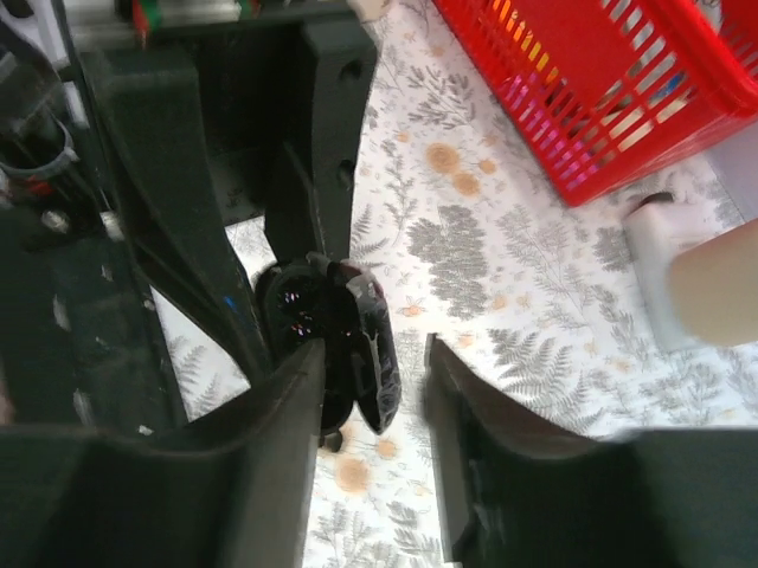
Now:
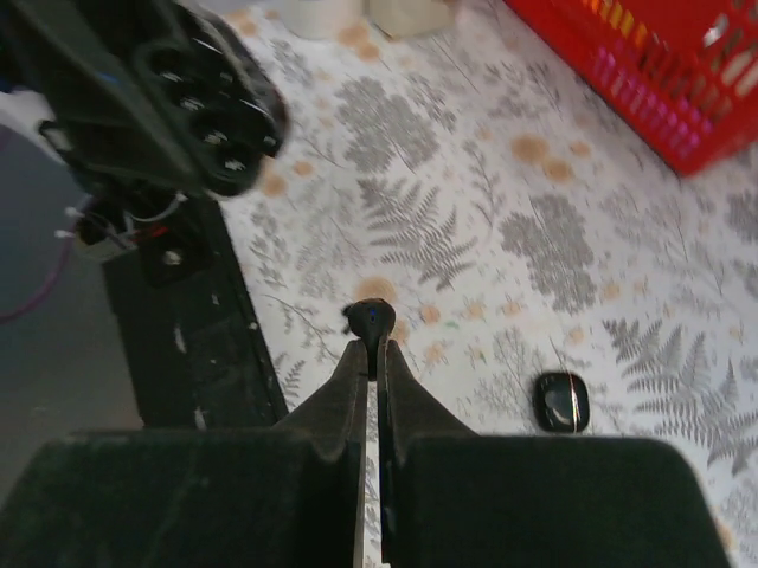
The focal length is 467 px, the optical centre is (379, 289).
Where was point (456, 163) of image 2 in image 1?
[374, 162]
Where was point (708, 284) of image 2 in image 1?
[574, 304]
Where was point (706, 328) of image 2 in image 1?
[568, 343]
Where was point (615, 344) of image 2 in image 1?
[496, 351]
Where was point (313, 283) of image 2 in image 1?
hidden
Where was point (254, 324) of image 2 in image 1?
[148, 303]
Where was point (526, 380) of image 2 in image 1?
[417, 379]
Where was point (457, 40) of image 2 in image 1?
[387, 35]
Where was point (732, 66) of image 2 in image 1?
[621, 123]
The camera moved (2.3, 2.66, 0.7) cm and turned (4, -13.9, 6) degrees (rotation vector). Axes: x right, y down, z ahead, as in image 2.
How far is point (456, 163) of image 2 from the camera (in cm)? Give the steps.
In image 1: (374, 162)
Lens distortion: small
With the camera's turn undone = (374, 162) rotated by (-4, 13.9, -6) degrees = (476, 189)
Shift in y = 189 - 163 = 26 px
Pixels from centre = 189 - 289 = -100 px
Depth = (focal length * move down - pixels from centre * move ahead) / shift = (467 * 2.66 - (-100) * 0.7) / 26 = (1242.22 - (-70)) / 26 = 1312.22 / 26 = 50.5 cm
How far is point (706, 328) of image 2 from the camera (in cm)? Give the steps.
In image 1: (568, 343)
Lens distortion: small
With the camera's turn undone = (568, 343) rotated by (-4, 13.9, -6) degrees = (728, 357)
Shift in y = 357 - 328 = 29 px
Pixels from centre = 357 - 289 = 68 px
Depth = (focal length * move down - pixels from centre * move ahead) / shift = (467 * 2.66 - 68 * 0.7) / 29 = (1242.22 - 47.6) / 29 = 1194.62 / 29 = 41.2 cm
